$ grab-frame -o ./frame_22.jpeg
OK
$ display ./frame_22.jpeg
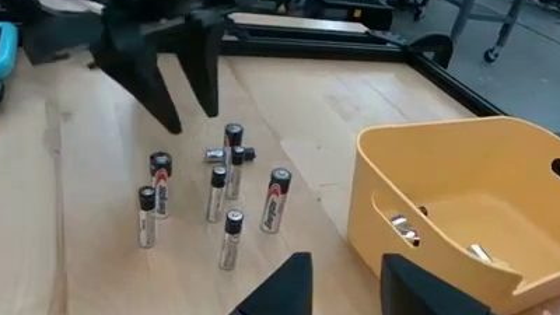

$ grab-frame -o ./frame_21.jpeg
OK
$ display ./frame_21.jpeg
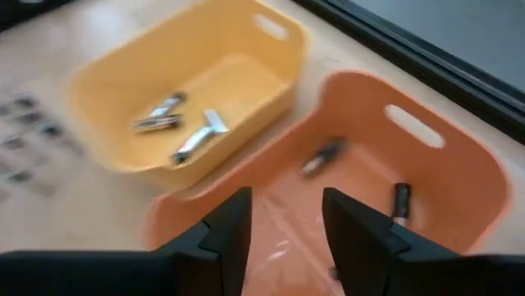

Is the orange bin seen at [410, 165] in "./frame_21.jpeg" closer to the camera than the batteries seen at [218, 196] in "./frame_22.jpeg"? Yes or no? Yes
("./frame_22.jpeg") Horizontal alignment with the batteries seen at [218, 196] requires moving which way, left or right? left
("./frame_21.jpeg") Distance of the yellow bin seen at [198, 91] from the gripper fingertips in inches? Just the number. 9.3
